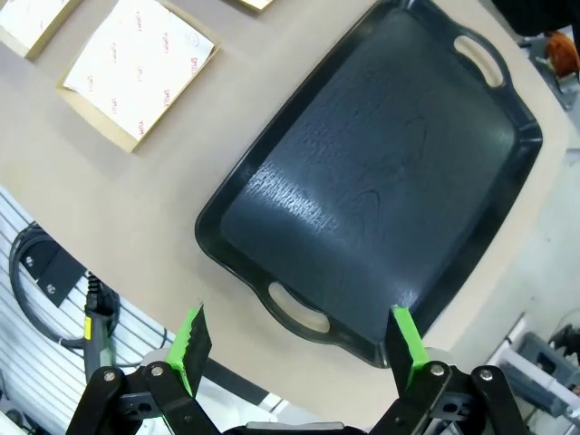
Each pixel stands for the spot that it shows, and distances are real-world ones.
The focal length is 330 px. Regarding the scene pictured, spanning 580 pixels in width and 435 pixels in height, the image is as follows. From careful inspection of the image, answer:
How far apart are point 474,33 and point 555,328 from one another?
7.475 ft

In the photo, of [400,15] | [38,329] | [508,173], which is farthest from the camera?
[38,329]

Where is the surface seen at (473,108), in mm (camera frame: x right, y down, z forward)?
(223, -146, 351)

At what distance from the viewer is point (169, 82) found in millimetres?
301

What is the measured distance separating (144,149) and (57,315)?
0.373 meters

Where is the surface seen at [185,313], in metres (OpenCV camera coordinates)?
(-0.119, 0.096, 0.336)

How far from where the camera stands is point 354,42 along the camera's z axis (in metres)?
0.313

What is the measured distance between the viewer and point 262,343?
14.01 inches

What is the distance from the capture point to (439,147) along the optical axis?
1.149ft

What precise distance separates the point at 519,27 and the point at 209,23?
66.0 centimetres

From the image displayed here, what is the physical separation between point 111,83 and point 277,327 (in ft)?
1.073

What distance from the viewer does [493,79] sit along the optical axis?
1.144 feet

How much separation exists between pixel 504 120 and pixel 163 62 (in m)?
0.423

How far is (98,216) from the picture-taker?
0.311m

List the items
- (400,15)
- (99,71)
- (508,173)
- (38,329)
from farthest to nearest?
(38,329) > (508,173) > (400,15) > (99,71)

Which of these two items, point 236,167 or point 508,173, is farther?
point 508,173

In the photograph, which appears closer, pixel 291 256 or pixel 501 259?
pixel 291 256

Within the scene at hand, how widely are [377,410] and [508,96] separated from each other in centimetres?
46.1

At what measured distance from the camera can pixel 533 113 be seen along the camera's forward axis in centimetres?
36.9

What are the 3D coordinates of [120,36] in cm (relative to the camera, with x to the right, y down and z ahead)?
(-18.7, -20.2, 27.7)

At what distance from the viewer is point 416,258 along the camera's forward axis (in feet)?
1.198

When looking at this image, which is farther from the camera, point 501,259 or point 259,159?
point 501,259

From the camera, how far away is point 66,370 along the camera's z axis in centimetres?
46.0
